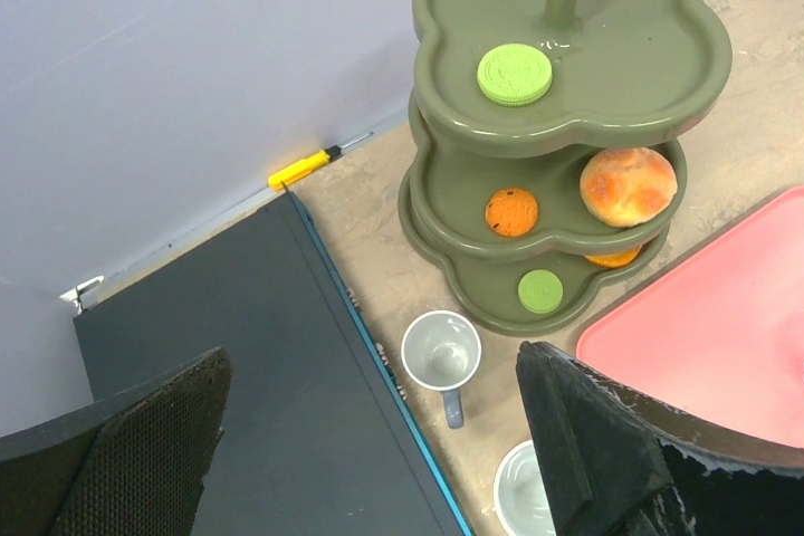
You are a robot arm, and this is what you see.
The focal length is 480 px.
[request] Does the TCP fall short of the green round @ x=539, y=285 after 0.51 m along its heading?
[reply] No
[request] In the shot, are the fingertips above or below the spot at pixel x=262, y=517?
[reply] Above
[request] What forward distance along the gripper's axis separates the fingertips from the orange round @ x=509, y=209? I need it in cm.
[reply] ~21.1 cm
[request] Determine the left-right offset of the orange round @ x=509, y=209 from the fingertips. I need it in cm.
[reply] Right: 8.9 cm
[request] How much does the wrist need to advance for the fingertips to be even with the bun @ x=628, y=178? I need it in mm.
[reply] ~200 mm
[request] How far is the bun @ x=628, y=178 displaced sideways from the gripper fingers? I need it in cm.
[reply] Right: 16.7 cm
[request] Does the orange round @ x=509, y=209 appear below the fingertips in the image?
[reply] No
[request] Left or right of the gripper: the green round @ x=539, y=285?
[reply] Right
